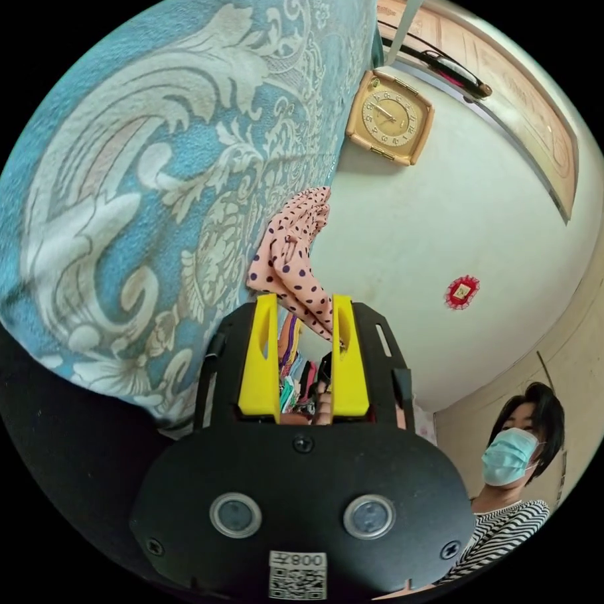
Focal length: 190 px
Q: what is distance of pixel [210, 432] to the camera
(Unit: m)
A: 0.05 m from the camera.
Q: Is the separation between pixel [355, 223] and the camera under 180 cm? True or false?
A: true
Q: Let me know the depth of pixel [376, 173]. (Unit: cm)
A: Looks like 77 cm.
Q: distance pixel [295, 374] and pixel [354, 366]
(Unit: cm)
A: ~155 cm
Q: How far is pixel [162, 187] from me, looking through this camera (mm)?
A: It's 45 mm away.
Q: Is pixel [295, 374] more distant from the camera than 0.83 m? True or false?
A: true
